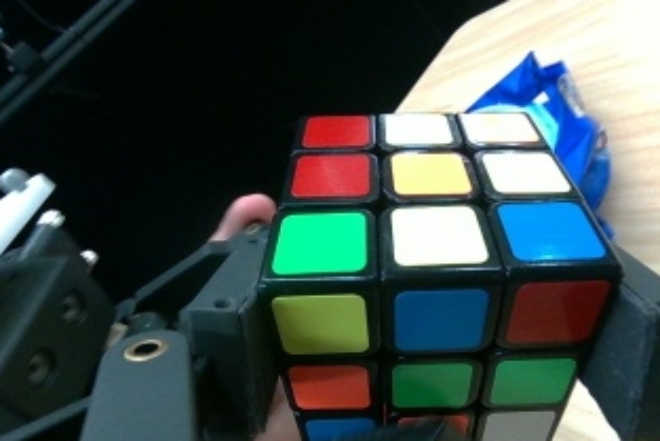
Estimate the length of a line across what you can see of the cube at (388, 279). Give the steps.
Real size ≈ 5.6 cm
Endpoints: (260, 279), (618, 279)
Size in the image = 618 - 260 = 358 px
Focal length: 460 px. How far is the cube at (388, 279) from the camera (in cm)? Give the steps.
Depth = focal length × real size / size in the image = 460 × 5.6 / 358 = 7.2 cm
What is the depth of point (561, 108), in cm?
25.0
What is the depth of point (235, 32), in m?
1.085
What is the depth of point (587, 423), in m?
0.179
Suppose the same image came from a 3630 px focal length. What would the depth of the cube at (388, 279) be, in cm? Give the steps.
Depth = focal length × real size / size in the image = 3630 × 5.6 / 358 = 56.8 cm
